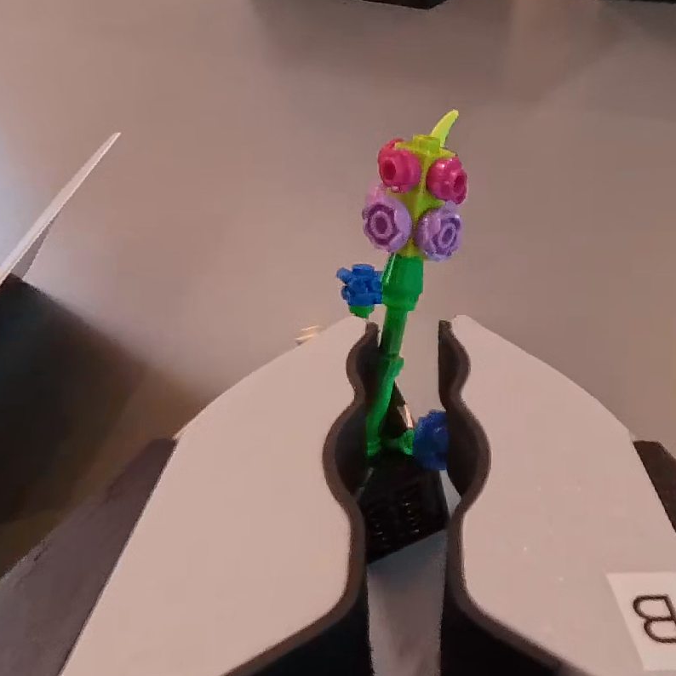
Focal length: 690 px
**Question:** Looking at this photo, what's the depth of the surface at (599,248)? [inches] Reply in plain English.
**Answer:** The depth is 8.4 inches.

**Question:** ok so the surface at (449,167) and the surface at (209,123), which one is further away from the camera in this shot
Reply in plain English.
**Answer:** Looks like the surface at (209,123).

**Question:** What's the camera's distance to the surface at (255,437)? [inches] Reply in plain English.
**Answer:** I'd estimate 3.8 inches.

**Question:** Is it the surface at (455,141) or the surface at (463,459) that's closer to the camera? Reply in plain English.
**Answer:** The surface at (463,459), I think.

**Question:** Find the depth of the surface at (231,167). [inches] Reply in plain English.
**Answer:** Estimated at 11.1 inches.

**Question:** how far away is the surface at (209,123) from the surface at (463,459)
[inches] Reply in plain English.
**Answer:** 9.4 inches or so.

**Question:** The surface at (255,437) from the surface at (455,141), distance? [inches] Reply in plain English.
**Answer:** ~7.7 inches

